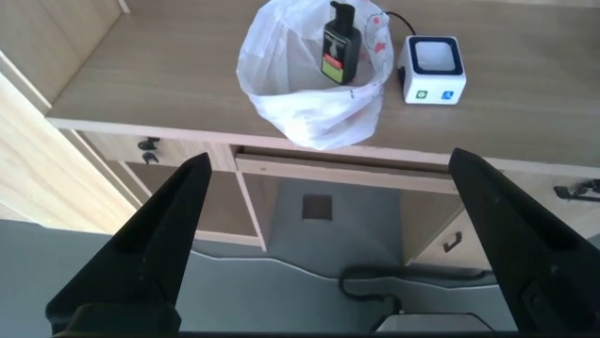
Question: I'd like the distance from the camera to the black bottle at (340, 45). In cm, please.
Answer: ~52.1 centimeters.

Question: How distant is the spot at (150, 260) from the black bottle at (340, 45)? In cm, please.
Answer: ~50.8 centimeters.

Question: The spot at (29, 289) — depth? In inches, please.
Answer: ~41.9 inches.

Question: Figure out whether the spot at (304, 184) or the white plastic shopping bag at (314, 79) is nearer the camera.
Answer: The white plastic shopping bag at (314, 79).

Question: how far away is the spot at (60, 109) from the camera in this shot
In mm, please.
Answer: ~542 millimeters.

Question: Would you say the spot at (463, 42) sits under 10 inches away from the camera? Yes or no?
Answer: No.

